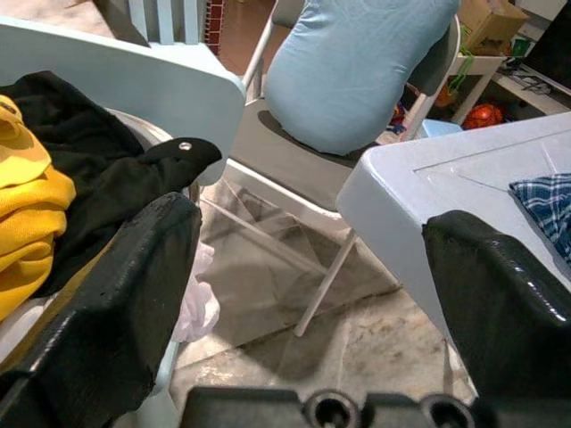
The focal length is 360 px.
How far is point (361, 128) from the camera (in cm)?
77.6
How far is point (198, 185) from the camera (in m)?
0.423
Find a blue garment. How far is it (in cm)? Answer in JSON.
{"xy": [340, 71], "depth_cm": 75.9}
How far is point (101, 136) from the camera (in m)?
0.420
